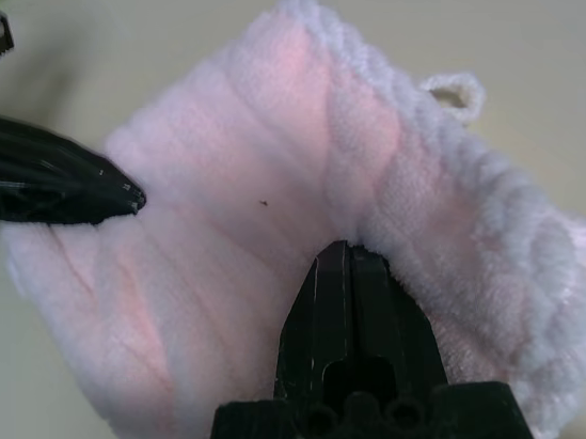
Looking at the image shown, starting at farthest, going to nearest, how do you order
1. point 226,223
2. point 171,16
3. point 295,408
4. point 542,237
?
1. point 171,16
2. point 226,223
3. point 542,237
4. point 295,408

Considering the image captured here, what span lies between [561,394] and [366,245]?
5.6 centimetres

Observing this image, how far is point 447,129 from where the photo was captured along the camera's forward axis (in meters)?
0.116

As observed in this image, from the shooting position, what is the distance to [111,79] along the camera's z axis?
179 millimetres

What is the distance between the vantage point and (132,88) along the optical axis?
174 mm

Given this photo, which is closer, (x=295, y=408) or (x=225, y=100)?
(x=295, y=408)

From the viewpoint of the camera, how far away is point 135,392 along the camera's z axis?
106 mm

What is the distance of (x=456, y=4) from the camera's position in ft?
0.601

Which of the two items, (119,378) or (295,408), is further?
(119,378)

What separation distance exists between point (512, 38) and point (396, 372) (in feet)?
0.516

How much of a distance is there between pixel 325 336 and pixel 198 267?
0.054 m

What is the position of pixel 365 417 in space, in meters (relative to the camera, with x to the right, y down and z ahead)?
(0.011, 0.029, 0.060)

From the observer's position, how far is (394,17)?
7.20 inches

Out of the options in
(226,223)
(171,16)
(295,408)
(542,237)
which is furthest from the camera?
(171,16)

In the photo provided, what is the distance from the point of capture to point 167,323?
4.49 inches

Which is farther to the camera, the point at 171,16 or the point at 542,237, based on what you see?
the point at 171,16

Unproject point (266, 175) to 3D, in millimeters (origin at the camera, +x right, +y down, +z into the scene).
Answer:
(-8, -14, 131)

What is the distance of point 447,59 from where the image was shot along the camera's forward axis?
0.167 m

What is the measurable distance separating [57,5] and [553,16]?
0.232 m

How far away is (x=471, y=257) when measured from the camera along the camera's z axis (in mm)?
98

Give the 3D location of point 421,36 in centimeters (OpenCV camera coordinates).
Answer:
(5.4, -7.6, 17.5)

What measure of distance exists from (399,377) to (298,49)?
108 mm
